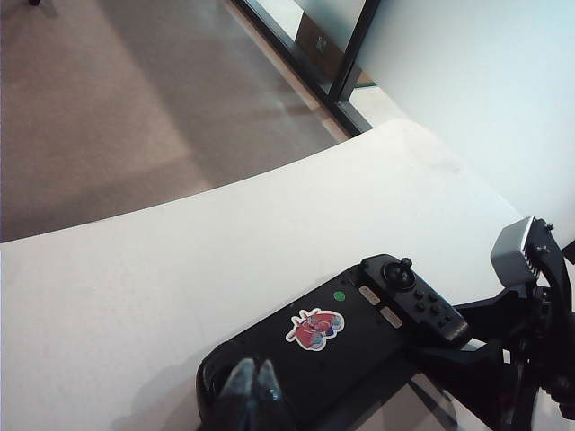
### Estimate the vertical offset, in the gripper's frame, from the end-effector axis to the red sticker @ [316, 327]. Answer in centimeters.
down by 15.3

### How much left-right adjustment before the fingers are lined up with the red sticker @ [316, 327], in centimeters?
right by 2.5

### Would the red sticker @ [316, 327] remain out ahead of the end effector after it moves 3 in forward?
Yes

